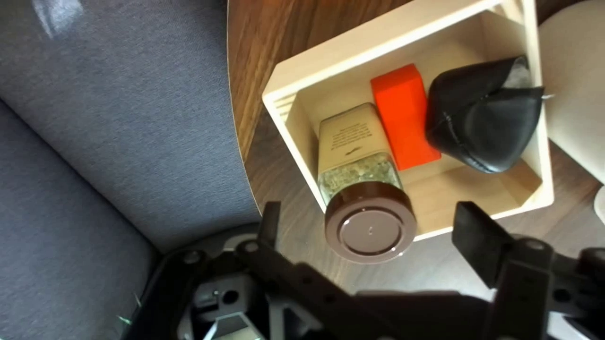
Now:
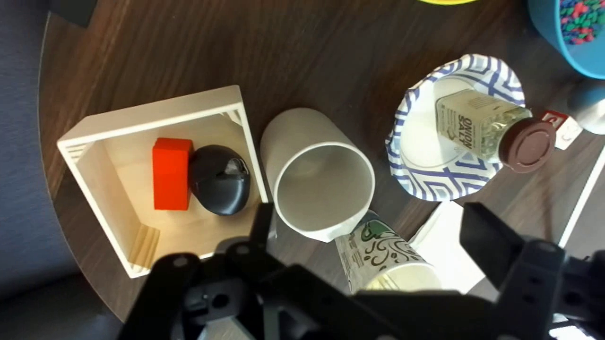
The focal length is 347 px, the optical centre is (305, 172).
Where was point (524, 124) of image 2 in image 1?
out of view
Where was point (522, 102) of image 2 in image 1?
out of view
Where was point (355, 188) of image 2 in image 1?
out of view
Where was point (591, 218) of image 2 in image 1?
out of view
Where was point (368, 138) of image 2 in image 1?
out of view
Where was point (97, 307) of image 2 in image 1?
hidden
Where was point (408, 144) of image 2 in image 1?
out of view
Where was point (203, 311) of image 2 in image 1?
on the gripper
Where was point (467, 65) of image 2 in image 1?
out of view
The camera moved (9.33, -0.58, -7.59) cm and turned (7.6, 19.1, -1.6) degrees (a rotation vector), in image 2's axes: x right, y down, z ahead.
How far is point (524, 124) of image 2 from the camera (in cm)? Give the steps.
In image 1: out of view, so can't triangulate
Depth ≈ 27.4 cm
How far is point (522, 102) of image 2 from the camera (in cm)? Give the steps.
In image 1: out of view, so can't triangulate
Depth ≈ 33.6 cm
